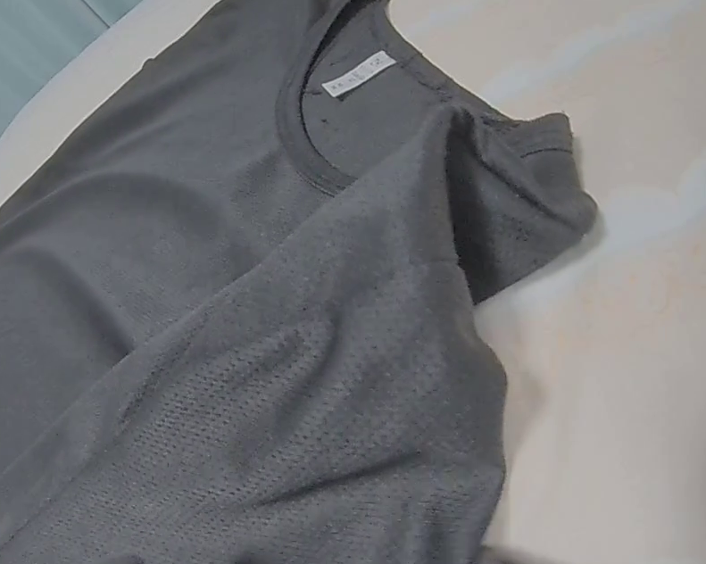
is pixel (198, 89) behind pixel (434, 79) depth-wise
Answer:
Yes
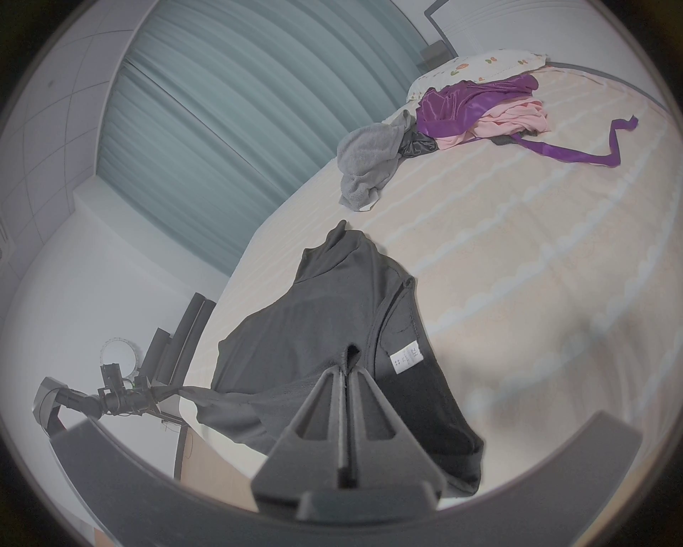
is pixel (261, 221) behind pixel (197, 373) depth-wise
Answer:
Yes
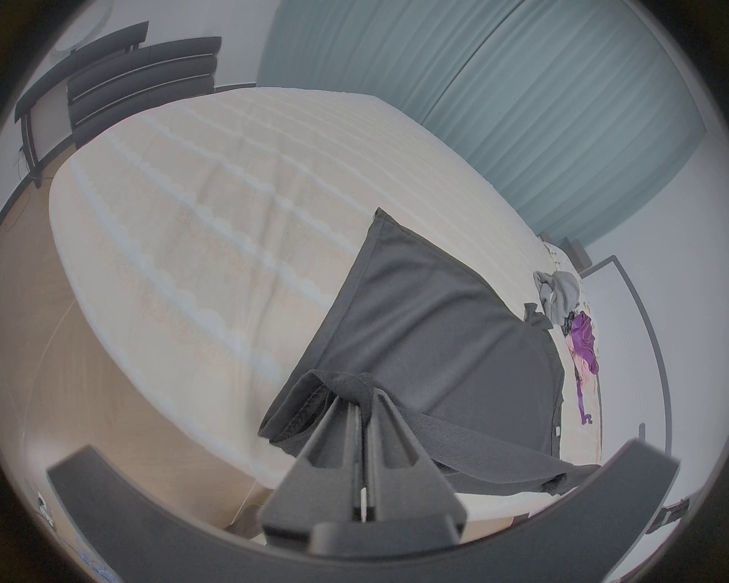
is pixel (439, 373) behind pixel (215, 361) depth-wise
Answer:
Yes
